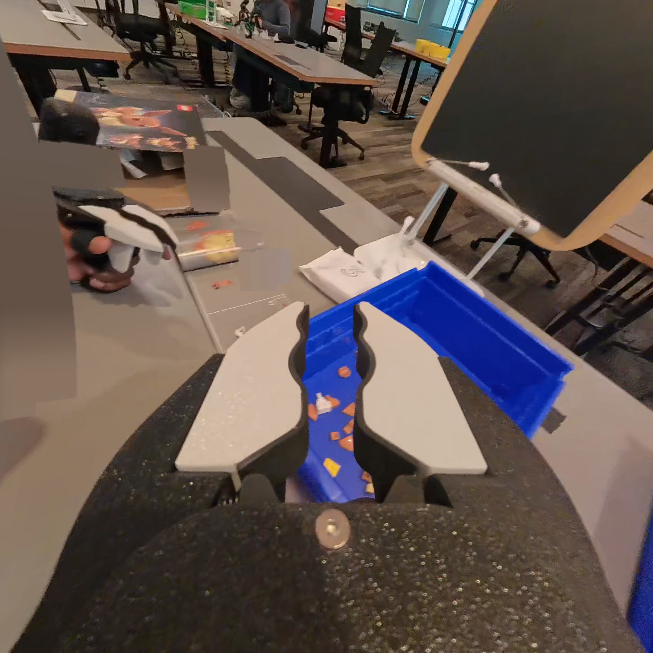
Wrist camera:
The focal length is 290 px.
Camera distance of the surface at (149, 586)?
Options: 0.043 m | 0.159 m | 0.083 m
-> 0.043 m
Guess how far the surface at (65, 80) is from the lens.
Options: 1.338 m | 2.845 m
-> 2.845 m
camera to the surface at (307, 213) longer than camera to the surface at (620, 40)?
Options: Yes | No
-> Yes
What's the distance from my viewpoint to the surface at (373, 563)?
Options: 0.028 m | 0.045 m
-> 0.045 m
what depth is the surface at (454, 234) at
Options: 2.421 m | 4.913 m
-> 2.421 m
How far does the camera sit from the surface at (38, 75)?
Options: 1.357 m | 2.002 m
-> 1.357 m
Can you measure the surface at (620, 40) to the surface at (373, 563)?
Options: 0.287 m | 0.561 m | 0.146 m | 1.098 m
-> 0.561 m
